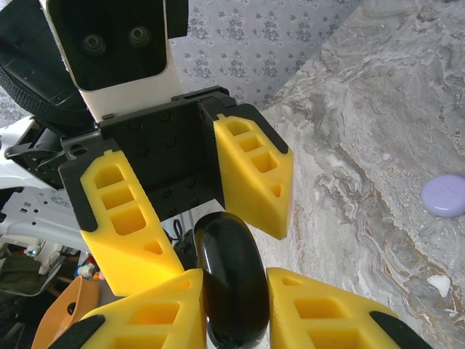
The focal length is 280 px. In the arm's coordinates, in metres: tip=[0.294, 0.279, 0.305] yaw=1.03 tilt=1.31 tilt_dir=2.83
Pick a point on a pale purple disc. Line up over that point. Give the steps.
Pale purple disc: at (445, 195)
Where the gripper would land: (236, 282)
Gap right in the image ≈ 0.080 m
Gap up in the image ≈ 0.158 m
Image right, in the arm's axes = (cos(yaw), sin(yaw)) = (cos(1.03), sin(1.03)) = (0.515, 0.857)
Image up, in the arm's axes = (-sin(yaw), cos(yaw)) = (-0.857, 0.515)
Move = gap right × image right + gap up × image up = 0.080 × (0.515, 0.857) + 0.158 × (-0.857, 0.515) = (-0.094, 0.150) m
Target = tip + move = (0.294, 0.279) + (-0.094, 0.150) = (0.200, 0.429) m
Distance to move = √((-0.094)² + 0.150²) = 0.177 m
Already lined up (within 0.02 m)? 0.177 ≥ 0.02, so no
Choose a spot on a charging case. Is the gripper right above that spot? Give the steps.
Charging case: at (232, 283)
Where the gripper would land: (236, 282)
Gap right in the image ≈ 0.006 m
Gap up in the image ≈ -0.004 m
Image right, in the arm's axes = (cos(yaw), sin(yaw)) = (cos(1.03), sin(1.03)) = (0.515, 0.857)
Image up, in the arm's axes = (-sin(yaw), cos(yaw)) = (-0.857, 0.515)
Move = gap right × image right + gap up × image up = 0.006 × (0.515, 0.857) + (-0.004) × (-0.857, 0.515) = (0.007, 0.003) m
Target = tip + move = (0.294, 0.279) + (0.007, 0.003) = (0.301, 0.282) m
Distance to move = √(0.007² + 0.003²) = 0.008 m
Lined up (within 0.02 m)? 0.008 < 0.02, so yes
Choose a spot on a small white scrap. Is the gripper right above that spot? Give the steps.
Small white scrap: at (438, 283)
Where the gripper would land: (236, 282)
Gap right in the image ≈ 0.029 m
Gap up in the image ≈ 0.082 m
Image right, in the arm's axes = (cos(yaw), sin(yaw)) = (cos(1.03), sin(1.03)) = (0.515, 0.857)
Image up, in the arm's axes = (-sin(yaw), cos(yaw)) = (-0.857, 0.515)
Move = gap right × image right + gap up × image up = 0.029 × (0.515, 0.857) + 0.082 × (-0.857, 0.515) = (-0.055, 0.067) m
Target = tip + move = (0.294, 0.279) + (-0.055, 0.067) = (0.239, 0.346) m
Distance to move = √((-0.055)² + 0.067²) = 0.087 m
Lined up (within 0.02 m)? 0.087 ≥ 0.02, so no
